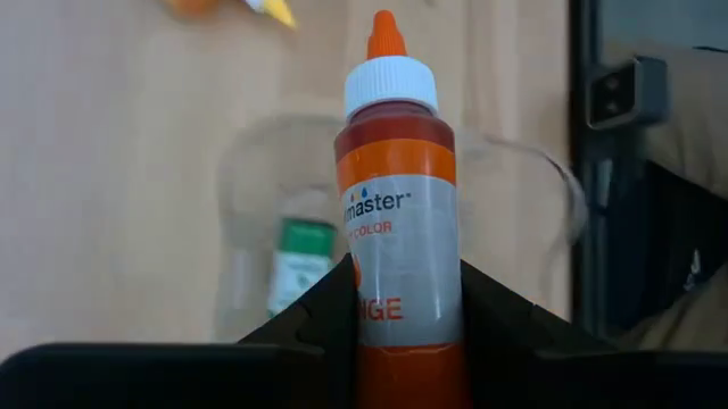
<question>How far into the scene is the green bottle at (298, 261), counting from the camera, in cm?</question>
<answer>roughly 23.4cm</answer>
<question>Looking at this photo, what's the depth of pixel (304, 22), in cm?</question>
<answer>roughly 28.2cm</answer>
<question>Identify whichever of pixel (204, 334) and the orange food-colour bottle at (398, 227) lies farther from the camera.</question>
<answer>pixel (204, 334)</answer>
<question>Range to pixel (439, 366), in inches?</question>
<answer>roughly 2.9in</answer>
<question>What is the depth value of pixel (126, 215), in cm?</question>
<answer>roughly 24.9cm</answer>
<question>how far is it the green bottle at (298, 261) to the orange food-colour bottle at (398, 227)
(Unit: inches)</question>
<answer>roughly 6.5in</answer>
